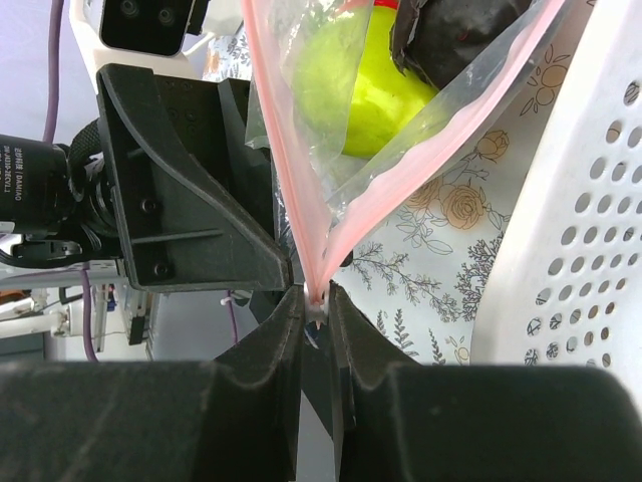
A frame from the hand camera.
Question: How far would I have to move to get from the surface at (547,232) to the surface at (168,65) in a straight line?
Answer: Roughly 20.1 cm

Question: How far would I have to move to get from the surface at (212,163) to the surface at (105,71) in a straight line?
Answer: Roughly 6.3 cm

Question: How far would I have to move to get from the surface at (162,224) to the surface at (483,178) in a straight line?
Answer: Roughly 17.8 cm

